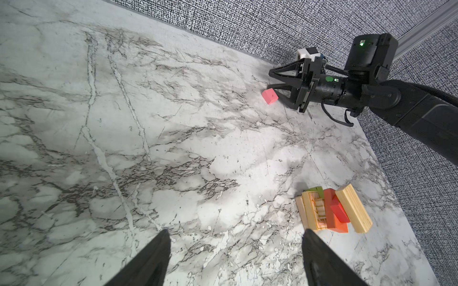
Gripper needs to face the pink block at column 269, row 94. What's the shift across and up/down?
That's 8.5 centimetres to the right and 2.1 centimetres up.
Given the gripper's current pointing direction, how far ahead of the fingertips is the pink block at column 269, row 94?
Roughly 32.5 centimetres ahead of the tips.
